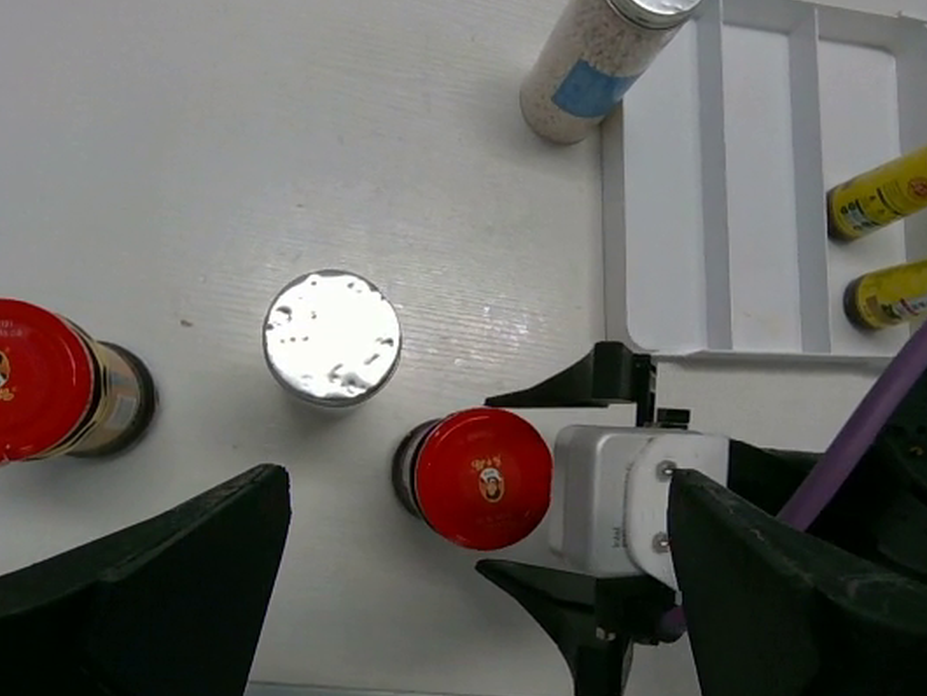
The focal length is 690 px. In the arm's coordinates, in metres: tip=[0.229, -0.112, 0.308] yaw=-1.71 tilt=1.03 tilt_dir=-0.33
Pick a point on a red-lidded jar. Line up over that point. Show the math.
Red-lidded jar: at (44, 390)
Where the gripper would land: (352, 481)
Gap right in the image ~ -0.134 m
Gap up in the image ~ 0.036 m
Image right, in the arm's axes = (cos(yaw), sin(yaw)) = (cos(-1.71), sin(-1.71)) = (-0.139, -0.990)
Image up, in the arm's axes = (-sin(yaw), cos(yaw)) = (0.990, -0.139)
Move = gap right * image right + gap up * image up = -0.134 * (-0.139, -0.990) + 0.036 * (0.990, -0.139) = (0.054, 0.128) m
Goal = tip + move = (0.229, -0.112) + (0.054, 0.128) = (0.283, 0.016) m
Length of the move = sqrt(0.054**2 + 0.128**2) = 0.139 m
Lined up before moving (within 0.02 m)? 0.139 >= 0.02, so no
